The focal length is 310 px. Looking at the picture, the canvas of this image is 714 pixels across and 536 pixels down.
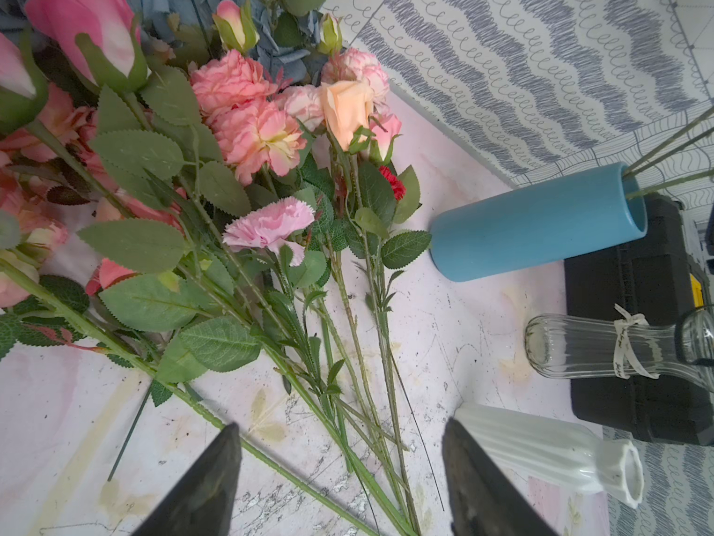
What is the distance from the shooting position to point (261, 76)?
24.5 centimetres

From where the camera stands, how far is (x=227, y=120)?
21.5 centimetres

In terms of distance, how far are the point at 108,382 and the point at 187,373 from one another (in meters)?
0.06

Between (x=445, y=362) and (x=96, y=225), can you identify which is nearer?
(x=96, y=225)

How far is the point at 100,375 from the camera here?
0.725ft

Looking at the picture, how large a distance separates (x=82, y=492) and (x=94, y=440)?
0.099 feet

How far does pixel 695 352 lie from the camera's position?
407 mm

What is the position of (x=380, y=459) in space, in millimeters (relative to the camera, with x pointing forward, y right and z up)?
(344, 25, -193)

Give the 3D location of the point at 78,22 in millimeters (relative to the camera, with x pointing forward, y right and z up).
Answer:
(159, -150, 124)

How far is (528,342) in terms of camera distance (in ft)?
1.85

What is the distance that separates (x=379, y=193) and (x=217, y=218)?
15.3 cm

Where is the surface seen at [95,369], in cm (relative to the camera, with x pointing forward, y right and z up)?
(21.9, -18.9, -6.9)

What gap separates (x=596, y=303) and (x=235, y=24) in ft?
2.41

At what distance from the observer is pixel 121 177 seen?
17.1 centimetres

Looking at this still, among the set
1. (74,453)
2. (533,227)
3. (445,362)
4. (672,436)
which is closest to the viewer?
(74,453)

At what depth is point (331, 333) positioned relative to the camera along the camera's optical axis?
0.34m

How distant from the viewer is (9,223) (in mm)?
138

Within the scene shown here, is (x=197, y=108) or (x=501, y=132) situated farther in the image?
(x=501, y=132)

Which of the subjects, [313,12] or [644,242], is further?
[644,242]

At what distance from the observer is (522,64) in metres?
0.44

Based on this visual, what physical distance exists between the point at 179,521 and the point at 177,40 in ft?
1.05

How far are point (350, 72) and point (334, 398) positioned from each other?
0.29m

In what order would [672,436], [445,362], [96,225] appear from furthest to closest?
1. [672,436]
2. [445,362]
3. [96,225]
